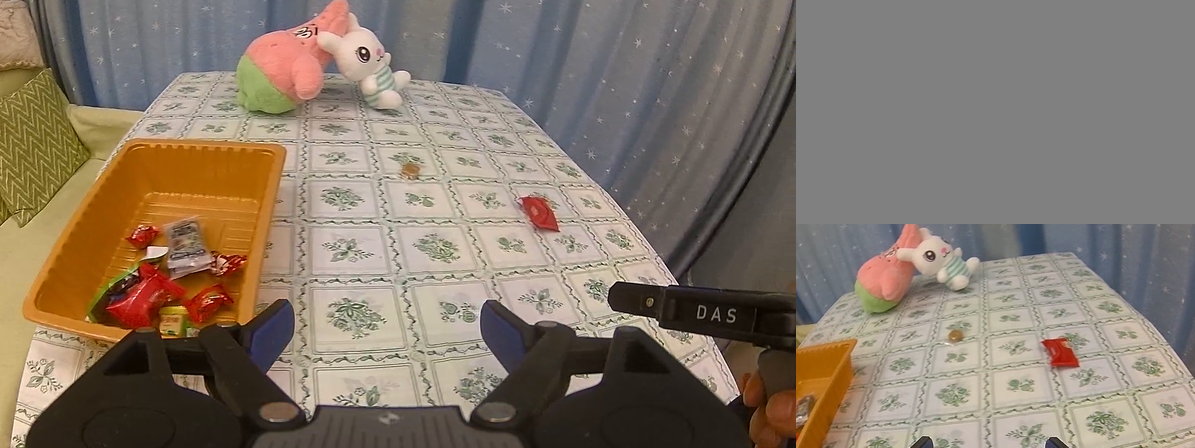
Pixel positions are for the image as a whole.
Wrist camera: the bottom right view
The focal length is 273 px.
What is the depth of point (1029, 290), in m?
0.600
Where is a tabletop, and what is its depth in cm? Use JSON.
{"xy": [1099, 417], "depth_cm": 33.0}
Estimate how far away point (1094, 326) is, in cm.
46.8
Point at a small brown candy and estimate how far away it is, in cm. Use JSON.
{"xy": [954, 336], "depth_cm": 49.3}
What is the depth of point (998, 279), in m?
0.677
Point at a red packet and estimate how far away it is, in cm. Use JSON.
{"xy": [1060, 353], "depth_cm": 40.3}
